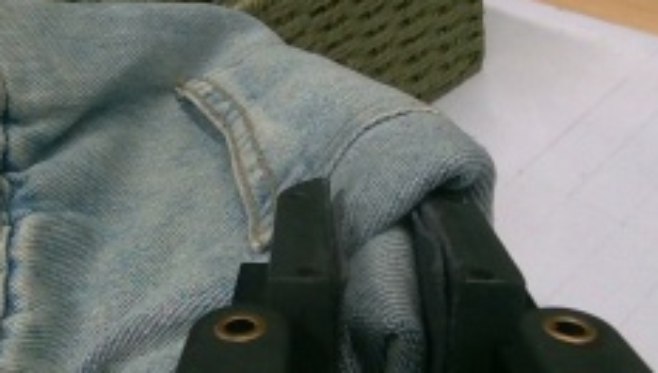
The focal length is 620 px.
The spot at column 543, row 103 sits 370 mm from the camera.
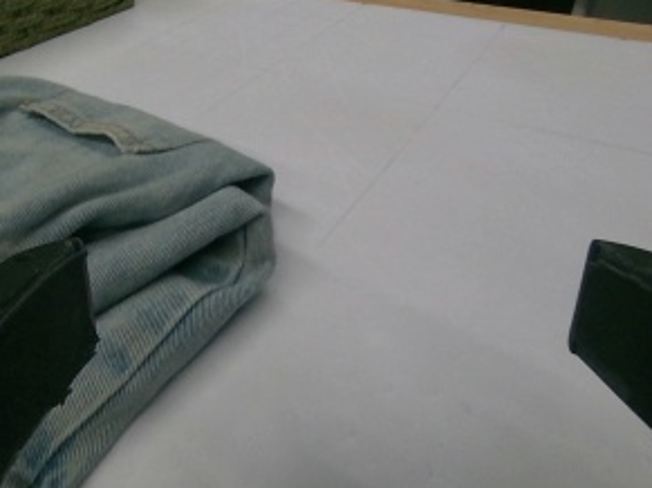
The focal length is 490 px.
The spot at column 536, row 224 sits 212 mm from the camera.
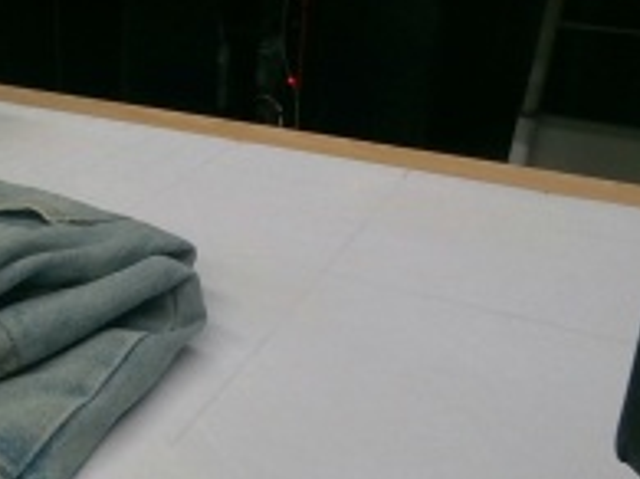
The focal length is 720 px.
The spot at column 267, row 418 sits 240 mm from the camera.
